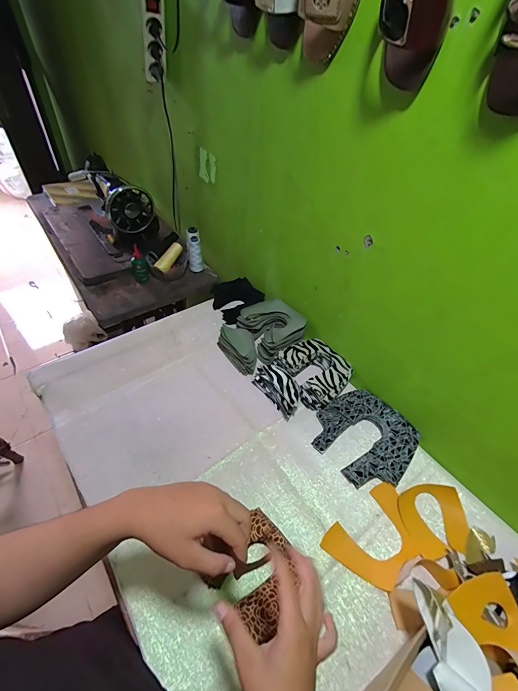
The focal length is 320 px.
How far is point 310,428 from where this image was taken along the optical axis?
698mm

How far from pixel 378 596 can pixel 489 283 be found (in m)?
0.509

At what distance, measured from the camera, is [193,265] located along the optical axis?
1050 mm

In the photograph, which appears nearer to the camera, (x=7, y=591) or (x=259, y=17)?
(x=7, y=591)

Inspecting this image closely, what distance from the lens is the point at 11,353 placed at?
1.899 m

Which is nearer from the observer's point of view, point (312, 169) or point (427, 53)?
point (427, 53)

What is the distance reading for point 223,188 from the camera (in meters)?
0.959

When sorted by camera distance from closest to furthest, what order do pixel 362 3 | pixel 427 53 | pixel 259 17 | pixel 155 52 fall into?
pixel 427 53 → pixel 362 3 → pixel 259 17 → pixel 155 52

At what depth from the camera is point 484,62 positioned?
37.2cm

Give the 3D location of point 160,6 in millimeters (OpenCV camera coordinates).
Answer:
(-251, -865, 824)

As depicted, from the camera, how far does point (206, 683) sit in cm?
43.6

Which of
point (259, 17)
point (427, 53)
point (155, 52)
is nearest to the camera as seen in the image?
point (427, 53)

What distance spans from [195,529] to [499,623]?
49.1 cm

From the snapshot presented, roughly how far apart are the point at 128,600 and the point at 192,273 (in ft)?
2.779

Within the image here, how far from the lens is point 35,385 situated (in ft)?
2.402

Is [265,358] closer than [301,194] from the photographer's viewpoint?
No

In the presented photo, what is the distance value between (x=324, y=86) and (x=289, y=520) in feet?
2.490

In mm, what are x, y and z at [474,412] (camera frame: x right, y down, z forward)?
(380, 119, 569)

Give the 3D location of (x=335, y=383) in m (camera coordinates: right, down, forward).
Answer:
(0.172, 0.086, 0.728)

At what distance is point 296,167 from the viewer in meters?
0.682

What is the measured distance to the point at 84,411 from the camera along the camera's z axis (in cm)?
69.9

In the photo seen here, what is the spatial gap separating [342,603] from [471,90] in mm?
735

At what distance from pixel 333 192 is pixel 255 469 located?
1.845ft
